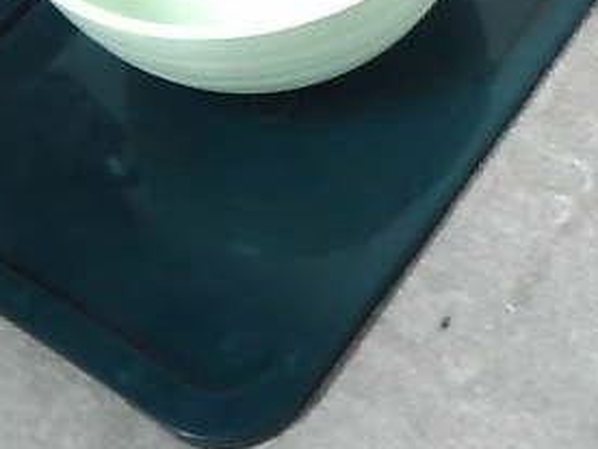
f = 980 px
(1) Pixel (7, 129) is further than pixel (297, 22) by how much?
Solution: From the viewpoint, pixel (7, 129) is farther than pixel (297, 22) by approximately 7.5cm.
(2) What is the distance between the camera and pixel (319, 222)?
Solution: The scene depth at pixel (319, 222) is 27.1cm.
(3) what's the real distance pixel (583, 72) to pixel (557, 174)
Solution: The 3D distance between pixel (583, 72) and pixel (557, 174) comes to 3.5cm.
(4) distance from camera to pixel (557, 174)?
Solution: The distance from the camera to pixel (557, 174) is 26.9cm.
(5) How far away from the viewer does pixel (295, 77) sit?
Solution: In this image, the depth of pixel (295, 77) is roughly 25.3cm.
